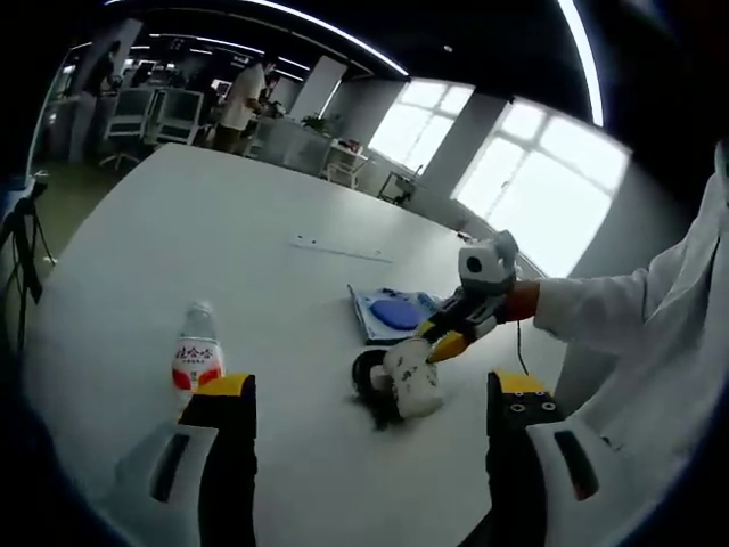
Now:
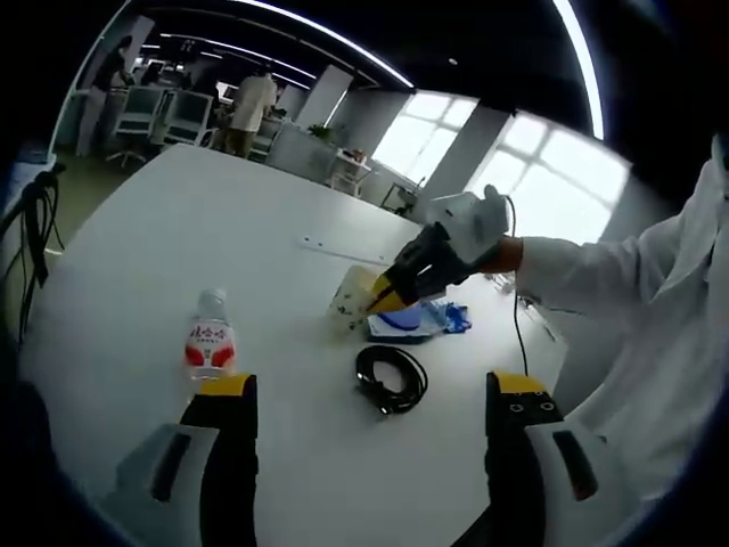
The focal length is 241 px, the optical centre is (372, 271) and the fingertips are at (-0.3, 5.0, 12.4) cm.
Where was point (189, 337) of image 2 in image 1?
[175, 359]
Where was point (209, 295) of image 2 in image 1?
[195, 310]
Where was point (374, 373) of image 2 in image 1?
[371, 378]
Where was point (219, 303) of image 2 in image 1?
[206, 317]
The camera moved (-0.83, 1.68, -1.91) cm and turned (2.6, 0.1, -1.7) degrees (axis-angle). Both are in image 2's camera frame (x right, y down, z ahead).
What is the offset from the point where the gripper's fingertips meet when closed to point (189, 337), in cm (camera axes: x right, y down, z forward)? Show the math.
Match in image 1: (175, 359)
Lens distortion: too large to triangulate
Estimated depth ≈ 15.6 cm
Right of the camera ≈ -15.6 cm
Down from the camera ≈ 5.7 cm
Offset = (right, down, depth) − fingertips = (-15.6, 5.7, 15.6) − (-0.3, 5.0, 12.4) = (-15.3, 0.7, 3.2) cm
Would closing now pinch that exact spot? no
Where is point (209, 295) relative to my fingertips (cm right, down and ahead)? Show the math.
Match in image 1: (195, 310)
Lens distortion: too large to triangulate
Estimated depth ≈ 21.1 cm
Right of the camera ≈ -17.3 cm
Down from the camera ≈ 2.6 cm
Offset = (right, down, depth) − fingertips = (-17.3, 2.6, 21.1) − (-0.3, 5.0, 12.4) = (-17.0, -2.4, 8.7) cm
Would closing now pinch that exact spot? no
